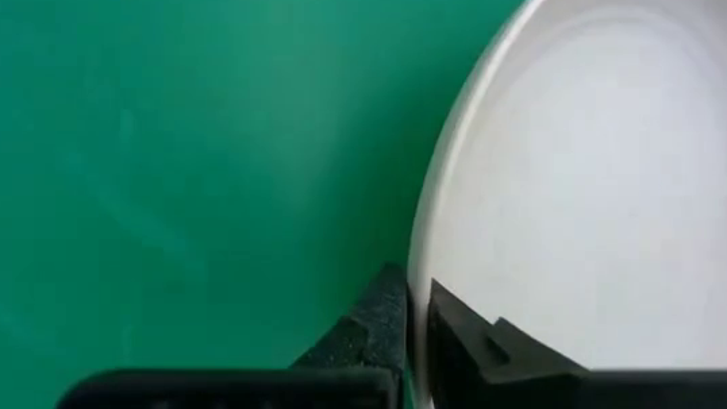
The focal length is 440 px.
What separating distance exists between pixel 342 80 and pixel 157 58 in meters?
0.06

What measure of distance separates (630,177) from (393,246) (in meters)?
0.09

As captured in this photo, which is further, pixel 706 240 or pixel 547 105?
pixel 706 240

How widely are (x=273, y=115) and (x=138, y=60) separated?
0.04 meters

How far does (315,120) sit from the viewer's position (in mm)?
147

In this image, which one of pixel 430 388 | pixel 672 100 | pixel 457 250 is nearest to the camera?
pixel 430 388

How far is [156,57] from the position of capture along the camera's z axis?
13.3cm

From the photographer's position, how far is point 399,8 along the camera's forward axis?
6.16 inches

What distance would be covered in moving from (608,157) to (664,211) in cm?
3.6

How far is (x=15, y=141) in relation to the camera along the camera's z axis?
12.2 centimetres

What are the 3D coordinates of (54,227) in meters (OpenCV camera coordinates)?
(-0.089, 0.007, 0.125)

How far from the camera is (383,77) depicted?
0.507 feet

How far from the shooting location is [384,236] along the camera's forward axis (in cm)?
15.4

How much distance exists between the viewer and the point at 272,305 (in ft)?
0.47

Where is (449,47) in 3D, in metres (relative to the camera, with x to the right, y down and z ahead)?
(0.032, -0.058, 0.162)

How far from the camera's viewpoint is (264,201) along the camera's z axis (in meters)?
0.14

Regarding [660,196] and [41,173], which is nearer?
[41,173]

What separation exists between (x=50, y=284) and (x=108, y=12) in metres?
0.08

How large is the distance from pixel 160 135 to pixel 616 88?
14.4 cm

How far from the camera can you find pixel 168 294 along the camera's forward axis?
0.439ft

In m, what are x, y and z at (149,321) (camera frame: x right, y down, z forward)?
(-0.065, 0.036, 0.132)

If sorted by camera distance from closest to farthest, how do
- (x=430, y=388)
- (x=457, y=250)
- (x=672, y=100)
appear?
(x=430, y=388) → (x=457, y=250) → (x=672, y=100)

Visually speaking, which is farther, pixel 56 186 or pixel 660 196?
pixel 660 196
